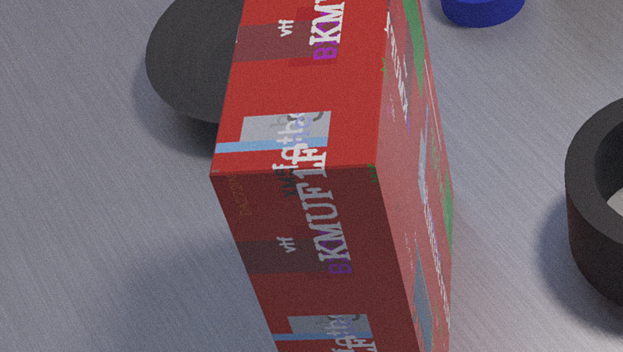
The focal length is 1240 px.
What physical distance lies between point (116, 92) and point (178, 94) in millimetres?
58

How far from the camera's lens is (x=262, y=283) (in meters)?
0.454

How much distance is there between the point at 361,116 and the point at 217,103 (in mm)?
302

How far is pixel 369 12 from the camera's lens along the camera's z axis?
0.447 metres

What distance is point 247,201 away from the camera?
418 millimetres

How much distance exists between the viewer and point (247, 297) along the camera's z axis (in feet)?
2.031

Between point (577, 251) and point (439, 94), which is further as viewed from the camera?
point (439, 94)

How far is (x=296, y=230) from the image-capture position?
0.428 meters

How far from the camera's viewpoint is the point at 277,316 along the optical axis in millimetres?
469

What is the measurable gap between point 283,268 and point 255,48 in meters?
0.080

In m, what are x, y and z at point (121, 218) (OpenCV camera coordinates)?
(-0.103, 0.023, 0.672)

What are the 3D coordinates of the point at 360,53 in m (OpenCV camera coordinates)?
(0.017, -0.043, 0.434)

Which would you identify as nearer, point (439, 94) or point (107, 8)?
point (439, 94)

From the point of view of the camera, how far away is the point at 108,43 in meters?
0.772

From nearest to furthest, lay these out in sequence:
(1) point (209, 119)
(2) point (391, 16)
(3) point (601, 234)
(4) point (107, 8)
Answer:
(2) point (391, 16) → (3) point (601, 234) → (1) point (209, 119) → (4) point (107, 8)

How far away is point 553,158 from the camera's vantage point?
2.098ft

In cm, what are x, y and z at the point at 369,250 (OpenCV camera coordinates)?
(2.0, 2.6, 43.2)

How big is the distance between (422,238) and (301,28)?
10.9 centimetres

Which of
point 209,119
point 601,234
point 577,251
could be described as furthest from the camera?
point 209,119

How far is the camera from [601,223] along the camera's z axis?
54.6 centimetres

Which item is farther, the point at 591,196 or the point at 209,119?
the point at 209,119

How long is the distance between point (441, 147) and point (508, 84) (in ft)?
0.342

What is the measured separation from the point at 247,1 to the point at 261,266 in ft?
0.330
